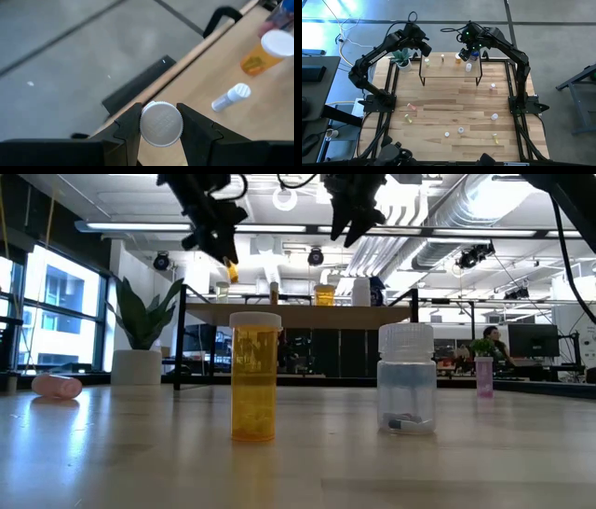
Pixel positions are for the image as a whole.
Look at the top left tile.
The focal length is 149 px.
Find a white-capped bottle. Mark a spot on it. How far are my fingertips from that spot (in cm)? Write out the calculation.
Where the fingertips would meet: at (161, 110), depth ≈ 11.0 cm
White-capped bottle: at (161, 124), depth ≈ 8.7 cm
Ahead = object depth - fingertip depth = 8.7 - 11.0 = -2.3 cm
Right of the fingertips ≈ -0.2 cm
Down from the fingertips ≈ 0.4 cm
Straight-line distance = sqrt(ahead^2 + right^2 + down^2) = sqrt((-2.3)^2 + (-0.2)^2 + 0.4^2) = 2.3 cm
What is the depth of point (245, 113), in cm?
23.3
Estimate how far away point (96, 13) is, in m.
1.650
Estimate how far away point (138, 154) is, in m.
0.210
